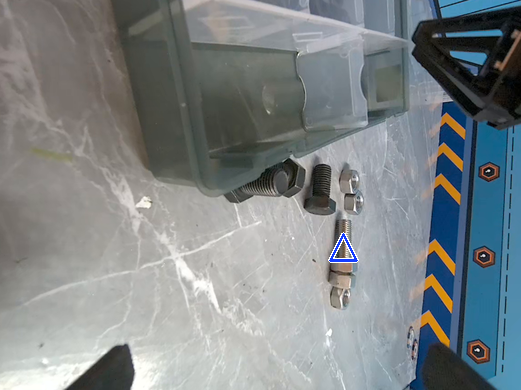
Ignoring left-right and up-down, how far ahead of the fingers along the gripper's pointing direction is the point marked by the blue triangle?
18.9 cm
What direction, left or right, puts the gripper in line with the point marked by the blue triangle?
Right
